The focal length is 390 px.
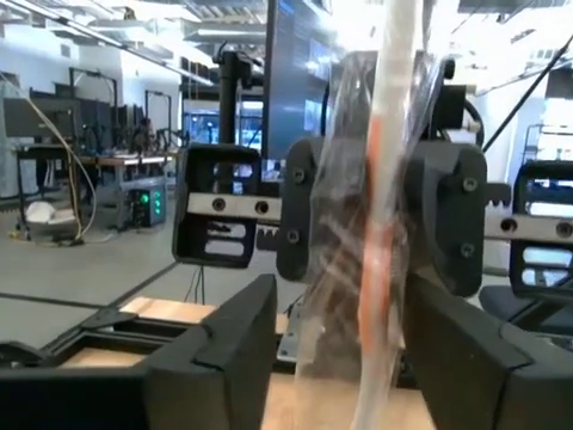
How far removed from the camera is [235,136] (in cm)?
113.5

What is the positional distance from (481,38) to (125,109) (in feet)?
13.910

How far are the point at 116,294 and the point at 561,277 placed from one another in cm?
308.2

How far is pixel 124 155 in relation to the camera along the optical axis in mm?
4580

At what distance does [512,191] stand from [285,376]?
41.7 cm

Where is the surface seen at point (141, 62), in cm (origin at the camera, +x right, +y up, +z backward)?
(-193.8, 203.6, -522.6)

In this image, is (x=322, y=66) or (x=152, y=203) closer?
(x=322, y=66)

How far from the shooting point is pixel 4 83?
16.503 feet

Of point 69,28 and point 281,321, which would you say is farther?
point 69,28

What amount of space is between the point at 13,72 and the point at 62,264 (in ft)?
11.090

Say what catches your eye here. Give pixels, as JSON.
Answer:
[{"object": "toothbrush", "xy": [382, 179]}]

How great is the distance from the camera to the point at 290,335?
58.2 cm

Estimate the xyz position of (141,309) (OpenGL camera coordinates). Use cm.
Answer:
(-25.1, -16.5, -67.4)

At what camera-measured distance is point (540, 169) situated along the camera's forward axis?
6.18 inches

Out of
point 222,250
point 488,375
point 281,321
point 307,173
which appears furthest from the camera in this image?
point 281,321

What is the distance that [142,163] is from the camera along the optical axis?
15.763 feet

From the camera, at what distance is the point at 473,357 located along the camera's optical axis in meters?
0.066

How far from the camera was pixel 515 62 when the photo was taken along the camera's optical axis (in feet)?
13.401
